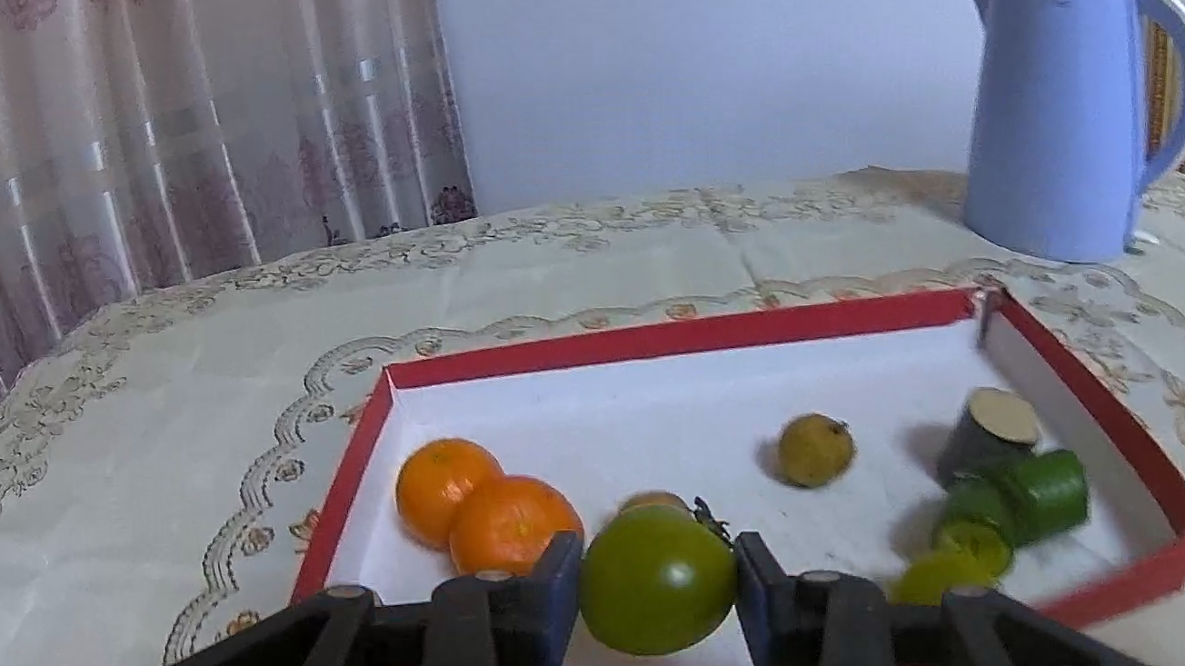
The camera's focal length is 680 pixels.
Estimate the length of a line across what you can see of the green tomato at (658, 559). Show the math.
Actual size ≈ 3.2 cm
Edges: (658, 506), (658, 654)
Size in pixels = 654 - 506 = 148 px
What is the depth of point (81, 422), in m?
0.355
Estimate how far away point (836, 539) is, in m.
0.240
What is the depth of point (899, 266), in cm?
44.5
